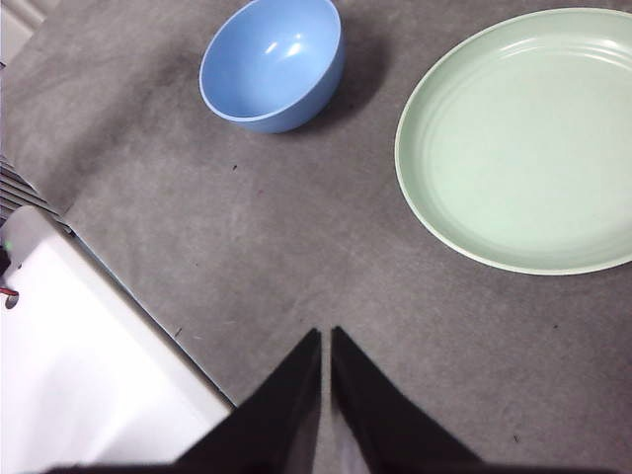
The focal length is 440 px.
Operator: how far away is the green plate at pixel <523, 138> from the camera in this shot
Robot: 13.0 inches or so.
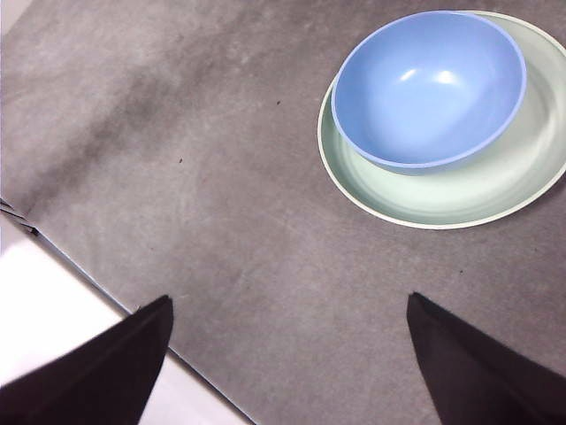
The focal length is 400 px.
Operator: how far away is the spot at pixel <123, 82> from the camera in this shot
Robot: 20.4 inches or so.
